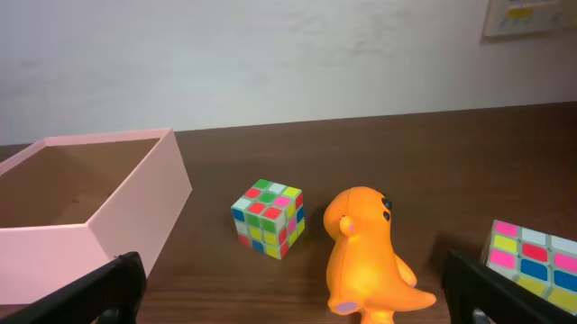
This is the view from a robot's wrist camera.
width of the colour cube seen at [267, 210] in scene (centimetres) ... 8.5
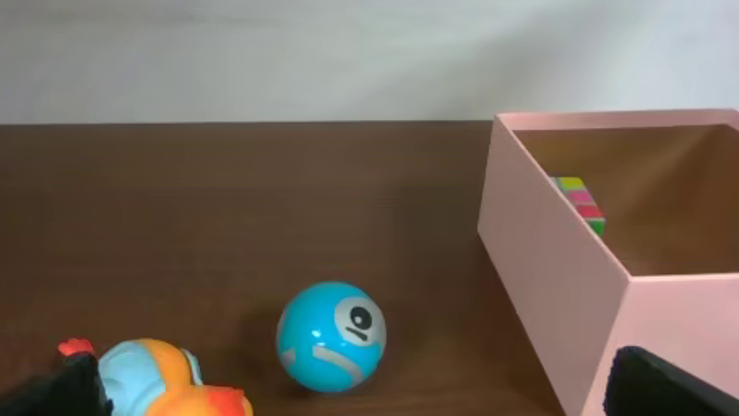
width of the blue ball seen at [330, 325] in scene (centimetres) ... 5.5
